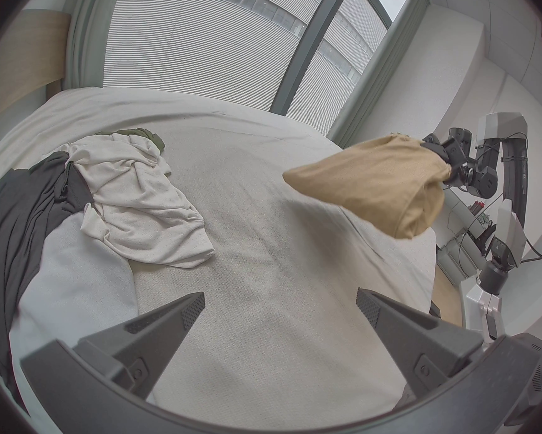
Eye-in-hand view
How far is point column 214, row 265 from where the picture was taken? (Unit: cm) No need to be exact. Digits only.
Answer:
19
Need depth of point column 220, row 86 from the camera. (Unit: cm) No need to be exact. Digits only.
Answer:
94
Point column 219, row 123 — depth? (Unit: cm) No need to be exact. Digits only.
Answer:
52
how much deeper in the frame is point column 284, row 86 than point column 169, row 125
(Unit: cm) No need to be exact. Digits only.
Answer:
76
